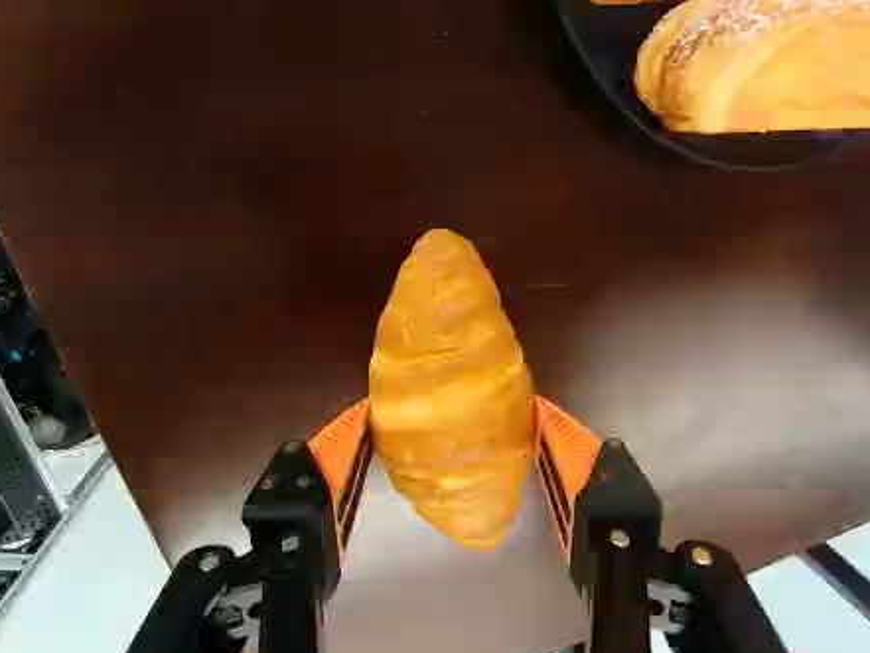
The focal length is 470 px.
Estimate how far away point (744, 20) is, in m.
0.17
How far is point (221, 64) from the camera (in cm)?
18.3
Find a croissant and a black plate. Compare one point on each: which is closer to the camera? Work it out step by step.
Croissant: pixel (452, 387), depth ≈ 16.7 cm
Black plate: pixel (610, 34), depth ≈ 20.7 cm
Comparison: 16.7 < 20.7
Answer: croissant
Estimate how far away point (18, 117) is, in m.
0.17
